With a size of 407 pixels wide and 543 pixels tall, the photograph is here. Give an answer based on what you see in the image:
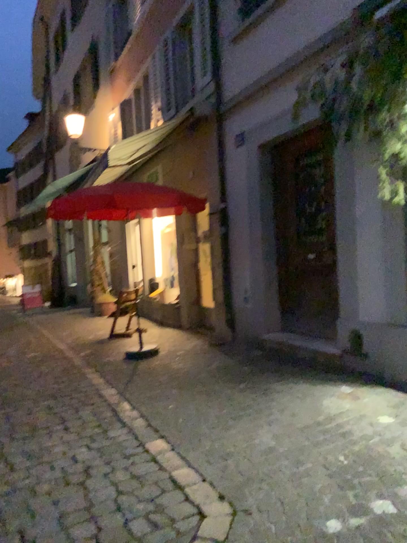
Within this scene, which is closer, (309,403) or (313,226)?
(309,403)

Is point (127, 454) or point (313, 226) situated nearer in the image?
point (127, 454)

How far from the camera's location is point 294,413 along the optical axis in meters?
3.23

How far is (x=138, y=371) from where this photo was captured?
15.4ft

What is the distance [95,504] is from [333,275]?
316 cm

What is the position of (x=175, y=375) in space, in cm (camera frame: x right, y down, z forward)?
(-26, 108, 443)

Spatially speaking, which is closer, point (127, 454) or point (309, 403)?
point (127, 454)

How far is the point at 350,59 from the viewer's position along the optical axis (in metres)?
3.48

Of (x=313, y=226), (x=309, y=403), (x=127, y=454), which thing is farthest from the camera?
(x=313, y=226)

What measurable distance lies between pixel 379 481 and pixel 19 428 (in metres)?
2.54

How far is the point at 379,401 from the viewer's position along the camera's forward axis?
10.8 feet

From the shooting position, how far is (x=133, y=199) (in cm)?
486

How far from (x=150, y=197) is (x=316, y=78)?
2013mm

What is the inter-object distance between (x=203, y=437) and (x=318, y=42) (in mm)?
3651

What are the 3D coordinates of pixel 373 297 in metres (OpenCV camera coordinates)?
(1.45, 0.27, 3.83)

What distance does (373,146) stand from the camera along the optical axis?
3697 millimetres

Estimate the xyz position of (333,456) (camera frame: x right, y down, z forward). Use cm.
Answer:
(75, 110, 259)

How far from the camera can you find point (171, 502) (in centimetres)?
229

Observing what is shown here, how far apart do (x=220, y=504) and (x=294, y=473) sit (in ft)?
1.56

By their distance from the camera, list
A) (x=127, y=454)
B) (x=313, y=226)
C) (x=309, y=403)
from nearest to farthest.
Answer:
(x=127, y=454)
(x=309, y=403)
(x=313, y=226)

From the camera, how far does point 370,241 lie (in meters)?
3.80

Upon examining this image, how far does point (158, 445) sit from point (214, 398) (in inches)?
32.1

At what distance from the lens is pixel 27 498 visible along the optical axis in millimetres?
2406
